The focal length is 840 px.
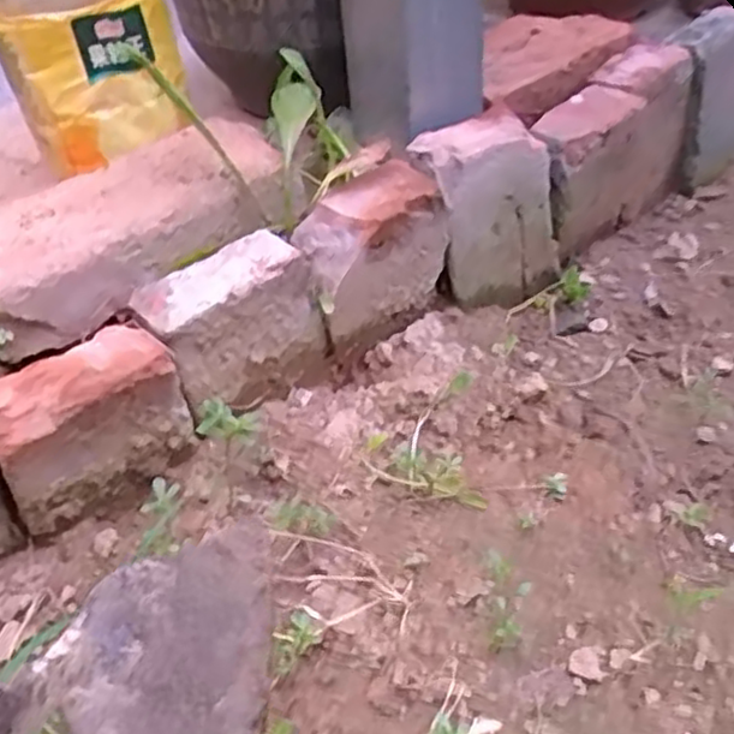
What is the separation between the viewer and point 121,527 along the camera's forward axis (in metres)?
0.552

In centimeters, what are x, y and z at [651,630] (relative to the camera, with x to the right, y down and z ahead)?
(15.3, 14.1, 44.9)

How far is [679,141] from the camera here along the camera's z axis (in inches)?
31.72

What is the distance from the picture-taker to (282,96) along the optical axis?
636mm

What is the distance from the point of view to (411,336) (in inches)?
24.77

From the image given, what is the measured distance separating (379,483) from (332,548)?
0.058 meters

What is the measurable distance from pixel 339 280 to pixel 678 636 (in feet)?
0.986

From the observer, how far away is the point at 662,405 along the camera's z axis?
1.890 feet

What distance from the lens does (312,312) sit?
57.7 centimetres

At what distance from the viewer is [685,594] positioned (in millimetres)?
472

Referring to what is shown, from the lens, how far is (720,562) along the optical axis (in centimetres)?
49.0

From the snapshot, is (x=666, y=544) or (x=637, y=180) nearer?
(x=666, y=544)

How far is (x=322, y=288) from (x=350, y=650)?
236 millimetres

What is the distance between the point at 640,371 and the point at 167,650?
474mm

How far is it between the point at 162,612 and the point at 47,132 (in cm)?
50.6

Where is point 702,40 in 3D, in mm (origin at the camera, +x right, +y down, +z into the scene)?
(310, -302, 767)

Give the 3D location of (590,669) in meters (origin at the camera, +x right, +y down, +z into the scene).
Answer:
(0.116, 0.157, 0.434)

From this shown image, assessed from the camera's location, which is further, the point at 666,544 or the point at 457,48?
the point at 457,48

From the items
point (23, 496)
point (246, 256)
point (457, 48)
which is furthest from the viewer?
point (457, 48)

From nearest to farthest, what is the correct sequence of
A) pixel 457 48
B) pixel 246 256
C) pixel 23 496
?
pixel 23 496, pixel 246 256, pixel 457 48

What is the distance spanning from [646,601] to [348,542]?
0.173m

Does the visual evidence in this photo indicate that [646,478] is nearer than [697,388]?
Yes

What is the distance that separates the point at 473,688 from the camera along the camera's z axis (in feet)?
1.452
